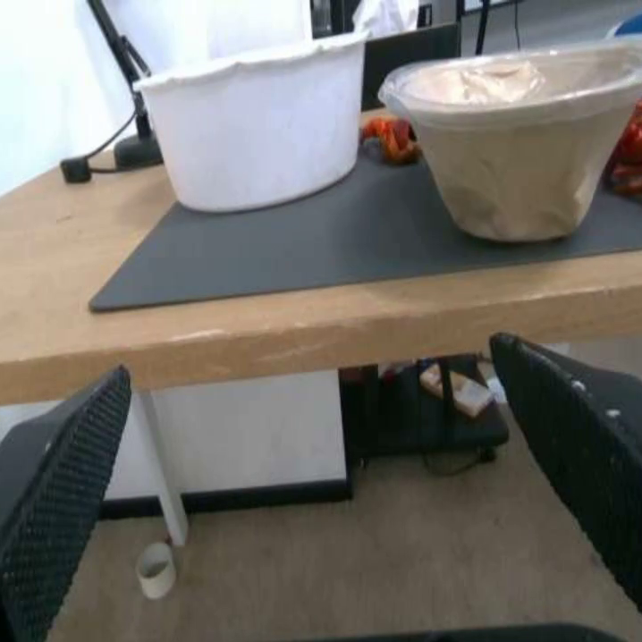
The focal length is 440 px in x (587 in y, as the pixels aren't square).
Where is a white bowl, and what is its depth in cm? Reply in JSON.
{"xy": [254, 126], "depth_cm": 33.6}
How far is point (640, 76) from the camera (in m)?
0.168
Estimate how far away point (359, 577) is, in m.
0.965
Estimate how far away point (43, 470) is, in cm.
8.1
